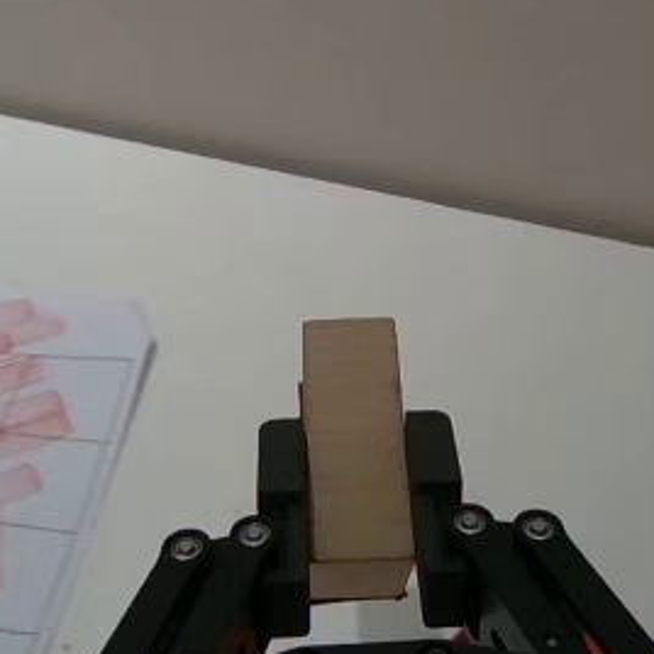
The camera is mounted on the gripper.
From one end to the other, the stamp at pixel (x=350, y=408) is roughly 5 cm.
